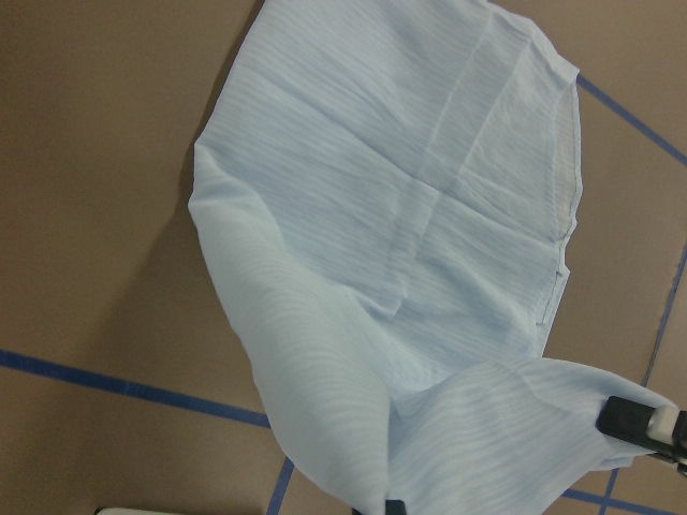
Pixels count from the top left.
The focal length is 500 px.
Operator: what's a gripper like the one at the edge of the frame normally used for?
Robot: It's used for grasping and holding objects so they can be moved.
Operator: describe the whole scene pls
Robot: A pale blue cloth is spread over a brown surface, with folds along its left side and toward the bottom. Dark blue lines cross the surface around it. At the lower right, a black gripper tip is pinching a corner of the cloth, and the edge of another dark object with a light rim shows at the bottom left.
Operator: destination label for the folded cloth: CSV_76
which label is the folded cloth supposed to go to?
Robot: It should go to CSV_76.
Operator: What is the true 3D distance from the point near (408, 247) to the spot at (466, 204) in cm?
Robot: 7.0
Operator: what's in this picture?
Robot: A light blue piece of fabric lies partly folded on a brown surface marked with blue lines, with a gripper at the right edge holding part of it.
